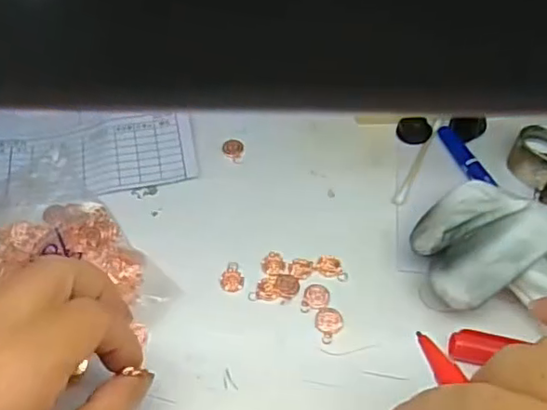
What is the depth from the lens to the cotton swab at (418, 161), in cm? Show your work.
Edges: (438, 118), (395, 205)
True size across the view ~ 5.4 cm
Apparent size = sqrt((438 - 395)**2 + (205 - 118)**2) = 97 px
Focal length ~ 580 px
Distance = focal length * true size / apparent size = 580 * 5.4 / 97 = 32.3 cm
